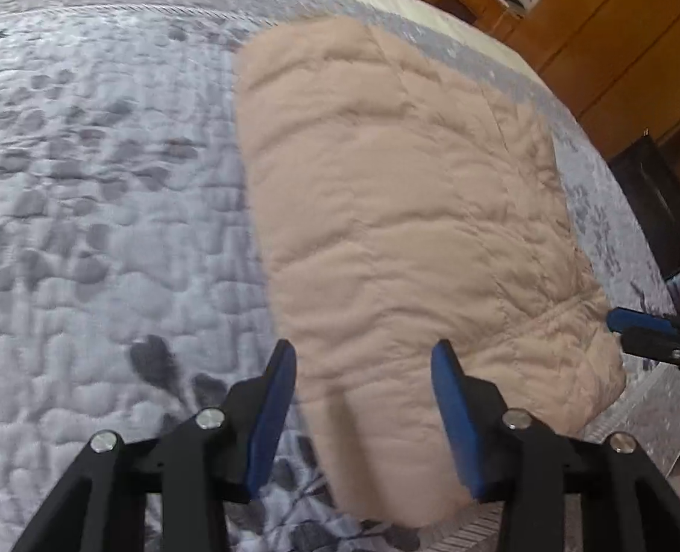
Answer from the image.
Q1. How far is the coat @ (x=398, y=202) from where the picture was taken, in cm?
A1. ~17.6cm

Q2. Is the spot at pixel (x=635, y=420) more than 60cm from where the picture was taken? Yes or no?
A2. No

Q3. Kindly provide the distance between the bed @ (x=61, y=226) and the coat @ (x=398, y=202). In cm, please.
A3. ~18.3cm

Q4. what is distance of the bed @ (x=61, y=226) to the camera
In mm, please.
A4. ~158mm

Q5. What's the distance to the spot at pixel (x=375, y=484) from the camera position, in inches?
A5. ~5.5in

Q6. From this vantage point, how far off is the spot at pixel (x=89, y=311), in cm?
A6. ~14.8cm

